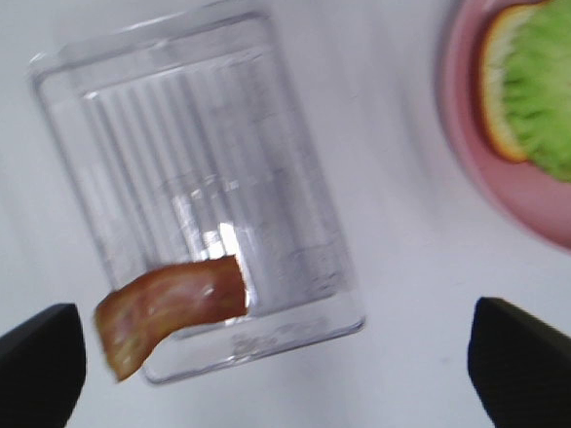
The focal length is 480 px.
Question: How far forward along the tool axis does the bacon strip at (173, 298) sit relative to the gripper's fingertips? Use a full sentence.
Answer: The forward offset of the bacon strip at (173, 298) from the gripper's fingertips along the tool axis is 6.7 inches.

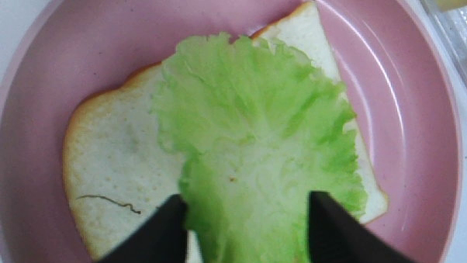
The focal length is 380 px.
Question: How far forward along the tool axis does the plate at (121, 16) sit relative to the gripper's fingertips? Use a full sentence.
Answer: The forward offset of the plate at (121, 16) from the gripper's fingertips along the tool axis is 2.8 inches.

